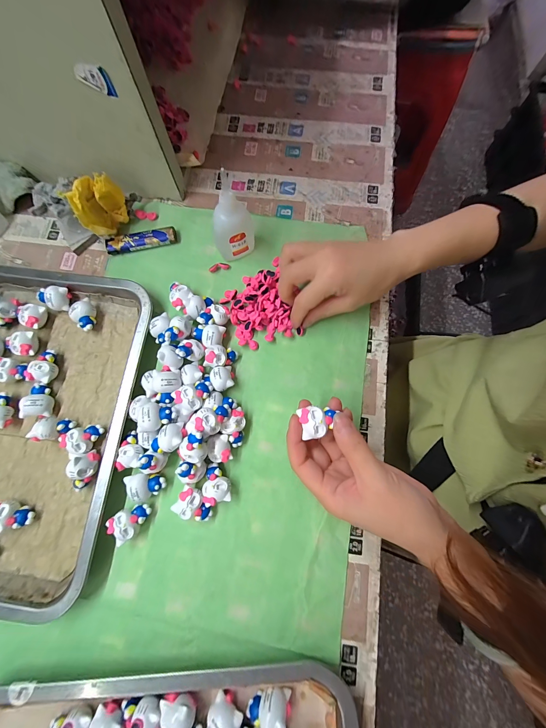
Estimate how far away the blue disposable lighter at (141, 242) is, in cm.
31.3
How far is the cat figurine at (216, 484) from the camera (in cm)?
24.9
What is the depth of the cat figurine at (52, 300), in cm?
29.0
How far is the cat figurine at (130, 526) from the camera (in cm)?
24.2
